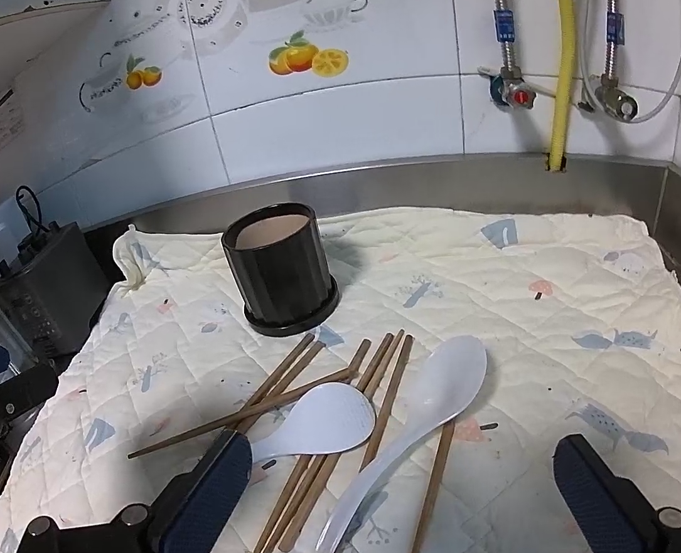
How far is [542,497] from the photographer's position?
0.207m

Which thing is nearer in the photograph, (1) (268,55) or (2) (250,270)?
(2) (250,270)

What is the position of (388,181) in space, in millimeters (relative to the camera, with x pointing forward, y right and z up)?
(484, 59, 123)

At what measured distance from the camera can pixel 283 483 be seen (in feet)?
0.884

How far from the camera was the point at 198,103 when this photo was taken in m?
0.477

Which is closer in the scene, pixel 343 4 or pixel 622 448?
pixel 622 448

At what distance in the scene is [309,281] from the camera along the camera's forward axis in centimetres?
39.9

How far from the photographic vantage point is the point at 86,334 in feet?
1.678

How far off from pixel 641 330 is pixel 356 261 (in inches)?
13.84

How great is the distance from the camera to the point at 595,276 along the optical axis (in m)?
0.374

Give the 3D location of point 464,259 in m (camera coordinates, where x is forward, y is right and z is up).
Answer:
(0.456, 0.151, 0.023)

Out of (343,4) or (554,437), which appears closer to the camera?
(554,437)

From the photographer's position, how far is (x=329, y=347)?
1.273 feet

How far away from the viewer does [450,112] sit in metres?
0.443

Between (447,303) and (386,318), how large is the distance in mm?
67

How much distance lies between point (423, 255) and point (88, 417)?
47.0 cm

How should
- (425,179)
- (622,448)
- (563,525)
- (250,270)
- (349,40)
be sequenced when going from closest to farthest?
(563,525) < (622,448) < (250,270) < (349,40) < (425,179)

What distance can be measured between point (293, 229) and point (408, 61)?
24.7cm

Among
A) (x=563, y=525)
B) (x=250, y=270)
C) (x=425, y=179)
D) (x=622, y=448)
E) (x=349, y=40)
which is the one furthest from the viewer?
(x=425, y=179)

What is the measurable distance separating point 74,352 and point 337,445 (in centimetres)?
47.1

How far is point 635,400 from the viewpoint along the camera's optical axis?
24.3cm

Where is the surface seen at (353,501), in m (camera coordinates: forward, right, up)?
(0.232, 0.005, -0.153)

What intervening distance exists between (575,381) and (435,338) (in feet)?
0.464
